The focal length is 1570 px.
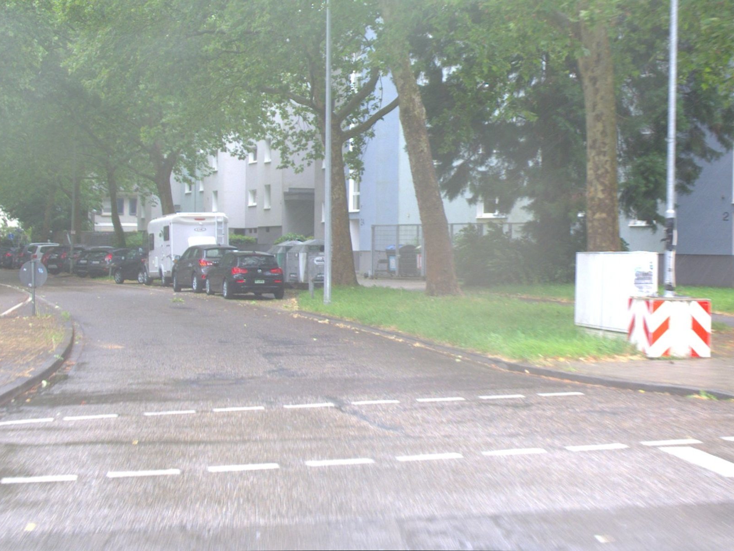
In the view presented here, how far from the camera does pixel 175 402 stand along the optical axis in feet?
46.2

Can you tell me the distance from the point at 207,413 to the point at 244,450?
92.4 inches

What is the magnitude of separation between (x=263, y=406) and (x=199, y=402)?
828mm

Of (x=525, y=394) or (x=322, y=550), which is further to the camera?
(x=525, y=394)

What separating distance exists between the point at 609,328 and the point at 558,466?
38.0 ft

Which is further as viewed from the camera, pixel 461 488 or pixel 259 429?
pixel 259 429

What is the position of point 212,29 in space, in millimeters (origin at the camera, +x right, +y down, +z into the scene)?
(-4443, -7047, 45273)

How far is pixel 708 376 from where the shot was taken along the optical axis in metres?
17.3

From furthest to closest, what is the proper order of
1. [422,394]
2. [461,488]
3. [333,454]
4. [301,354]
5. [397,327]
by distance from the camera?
[397,327] → [301,354] → [422,394] → [333,454] → [461,488]

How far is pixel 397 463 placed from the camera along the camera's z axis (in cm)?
1107

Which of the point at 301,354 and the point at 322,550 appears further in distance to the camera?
the point at 301,354

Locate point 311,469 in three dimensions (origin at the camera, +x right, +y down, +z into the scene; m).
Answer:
(-0.40, 1.37, 11.24)

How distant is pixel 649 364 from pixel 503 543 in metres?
11.5

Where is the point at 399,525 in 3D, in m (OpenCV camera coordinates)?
(0.18, 1.37, 8.72)

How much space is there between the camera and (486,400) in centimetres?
1584

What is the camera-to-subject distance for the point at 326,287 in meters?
41.2

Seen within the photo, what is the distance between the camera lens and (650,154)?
48.2m

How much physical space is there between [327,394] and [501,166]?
129 ft

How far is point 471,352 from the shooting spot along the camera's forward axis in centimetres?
2201

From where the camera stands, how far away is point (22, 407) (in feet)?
45.5

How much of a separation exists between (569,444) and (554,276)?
36560 mm

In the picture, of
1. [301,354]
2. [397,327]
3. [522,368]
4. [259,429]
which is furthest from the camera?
[397,327]

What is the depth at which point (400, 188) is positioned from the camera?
234 feet
